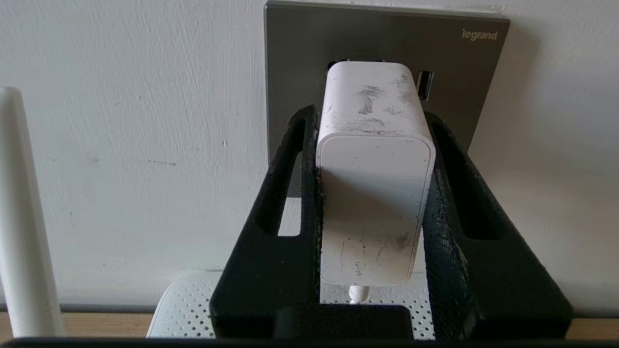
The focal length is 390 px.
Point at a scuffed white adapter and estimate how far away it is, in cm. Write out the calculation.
Location: (375, 155)
Edge pixels: (319, 172), (431, 177)
Apparent size = √((431 − 319)² + (177 − 172)²) = 112 px
True size ≈ 2.8 cm
Distance from the camera = focal length × true size ÷ apparent size = 390 × 2.8 ÷ 112 = 9.8 cm
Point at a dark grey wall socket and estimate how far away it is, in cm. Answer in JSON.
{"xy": [320, 42], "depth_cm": 14.3}
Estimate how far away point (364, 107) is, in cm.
10.5
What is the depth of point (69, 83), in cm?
16.2
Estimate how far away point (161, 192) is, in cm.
19.3
